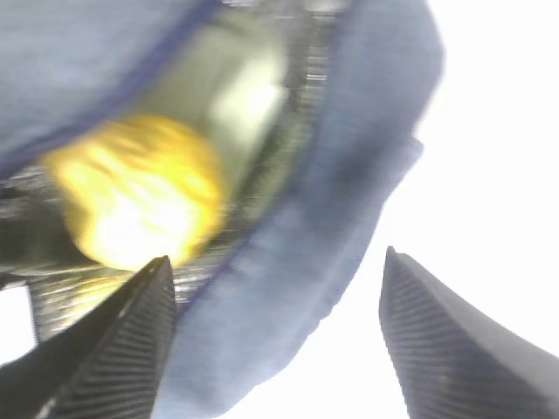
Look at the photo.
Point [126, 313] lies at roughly 0.09 m from the camera.
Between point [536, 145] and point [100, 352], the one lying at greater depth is point [536, 145].
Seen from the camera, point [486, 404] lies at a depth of 0.07 m.
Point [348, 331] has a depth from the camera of 0.30 m.
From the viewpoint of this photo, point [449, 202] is 0.29 m away.
